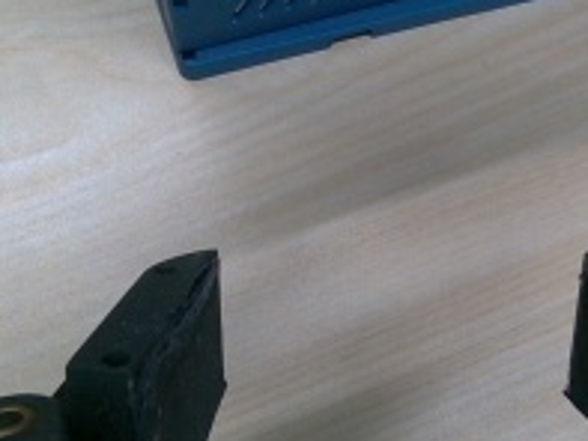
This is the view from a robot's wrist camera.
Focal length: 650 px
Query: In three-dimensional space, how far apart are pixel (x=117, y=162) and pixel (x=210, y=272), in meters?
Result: 0.070
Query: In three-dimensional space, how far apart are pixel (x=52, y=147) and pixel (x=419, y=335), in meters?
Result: 0.096
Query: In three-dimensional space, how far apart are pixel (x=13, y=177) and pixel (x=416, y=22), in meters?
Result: 0.106
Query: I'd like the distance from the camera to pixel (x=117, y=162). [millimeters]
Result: 156
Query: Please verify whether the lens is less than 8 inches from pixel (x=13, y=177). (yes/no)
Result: yes
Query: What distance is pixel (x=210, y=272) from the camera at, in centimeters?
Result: 9.5
